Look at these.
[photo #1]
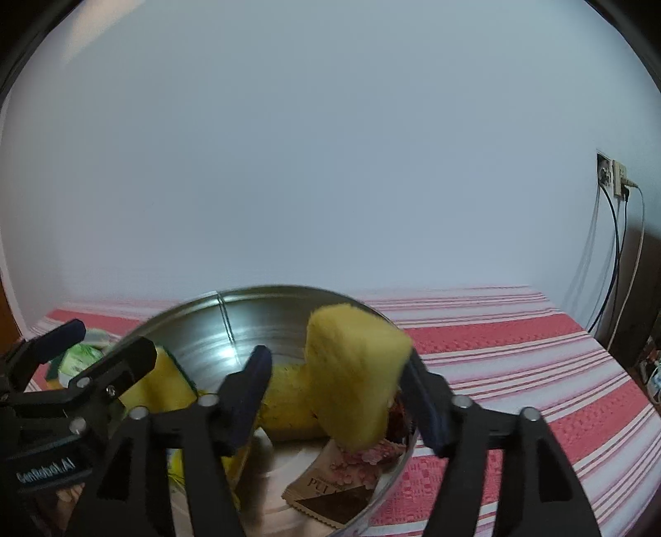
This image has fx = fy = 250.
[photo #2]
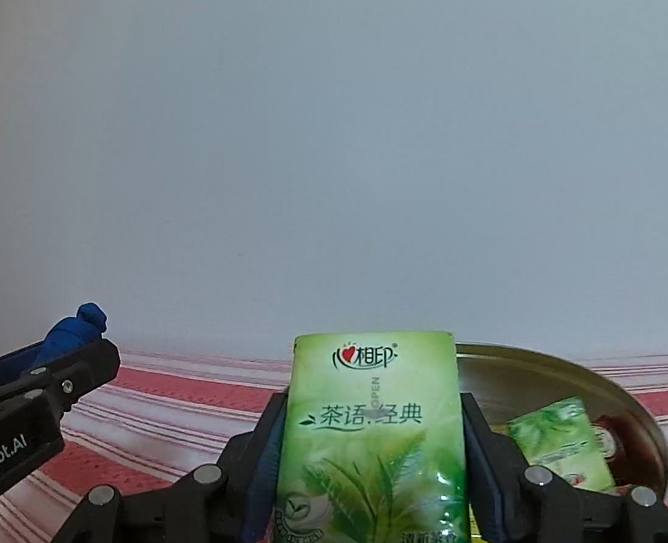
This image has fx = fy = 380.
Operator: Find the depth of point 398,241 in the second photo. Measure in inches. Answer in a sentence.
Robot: From the look of it, point 398,241 in the second photo is 16.5 inches from the camera.
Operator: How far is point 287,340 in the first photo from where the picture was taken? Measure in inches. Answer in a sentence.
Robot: Point 287,340 in the first photo has a depth from the camera of 10.1 inches.
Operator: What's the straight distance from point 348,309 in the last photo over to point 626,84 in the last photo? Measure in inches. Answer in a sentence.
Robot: The real-world distance between point 348,309 in the last photo and point 626,84 in the last photo is approximately 18.4 inches.
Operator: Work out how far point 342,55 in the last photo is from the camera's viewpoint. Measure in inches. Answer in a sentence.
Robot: The camera sees point 342,55 in the last photo at a depth of 14.8 inches.
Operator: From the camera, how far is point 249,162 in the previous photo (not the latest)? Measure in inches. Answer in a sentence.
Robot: The camera sees point 249,162 in the previous photo (not the latest) at a depth of 12.5 inches.
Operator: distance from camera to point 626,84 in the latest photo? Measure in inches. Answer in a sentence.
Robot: The range from the camera to point 626,84 in the latest photo is 12.5 inches.
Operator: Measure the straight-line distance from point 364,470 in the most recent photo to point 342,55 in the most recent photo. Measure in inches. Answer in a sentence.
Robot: Point 364,470 in the most recent photo and point 342,55 in the most recent photo sit about 16.4 inches from each other.
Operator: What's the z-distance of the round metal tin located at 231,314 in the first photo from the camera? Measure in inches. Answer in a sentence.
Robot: The round metal tin located at 231,314 in the first photo lies at roughly 10.2 inches from the camera.
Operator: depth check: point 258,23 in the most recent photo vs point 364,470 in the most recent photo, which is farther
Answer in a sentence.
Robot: Of the pair point 258,23 in the most recent photo and point 364,470 in the most recent photo, the one farther out is point 258,23 in the most recent photo.
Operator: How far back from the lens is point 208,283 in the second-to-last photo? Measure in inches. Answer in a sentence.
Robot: From where the picture was taken, point 208,283 in the second-to-last photo is about 15.9 inches away.
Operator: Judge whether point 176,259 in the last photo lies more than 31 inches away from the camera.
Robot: No.
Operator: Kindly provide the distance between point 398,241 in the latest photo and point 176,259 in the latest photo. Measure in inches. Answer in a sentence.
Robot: The distance of point 398,241 in the latest photo from point 176,259 in the latest photo is about 11.4 inches.
